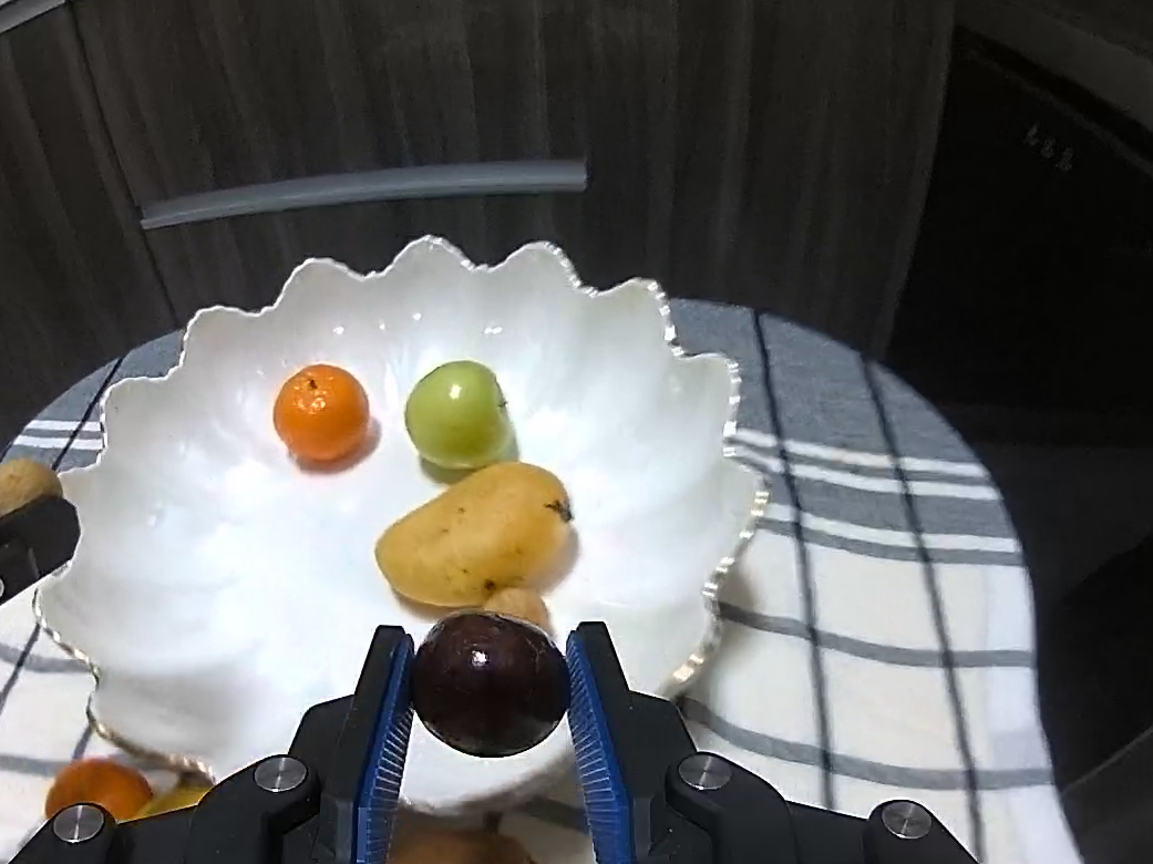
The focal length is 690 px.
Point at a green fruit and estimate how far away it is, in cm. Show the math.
Pixel: (455, 414)
Endpoints: (406, 427), (505, 406)
Apparent size = sqrt((505 - 406)^2 + (427 - 406)^2) = 101 px
Real size ≈ 4.4 cm
Depth = focal length * real size / apparent size = 690 * 4.4 / 101 = 30.1 cm
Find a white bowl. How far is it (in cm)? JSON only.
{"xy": [222, 594], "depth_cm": 28.3}
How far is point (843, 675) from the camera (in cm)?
23.2
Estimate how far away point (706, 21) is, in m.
0.566
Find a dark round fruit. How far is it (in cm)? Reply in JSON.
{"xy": [486, 679], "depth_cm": 10.7}
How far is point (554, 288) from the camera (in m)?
0.327
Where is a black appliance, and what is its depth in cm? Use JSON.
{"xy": [1021, 314], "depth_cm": 46.5}
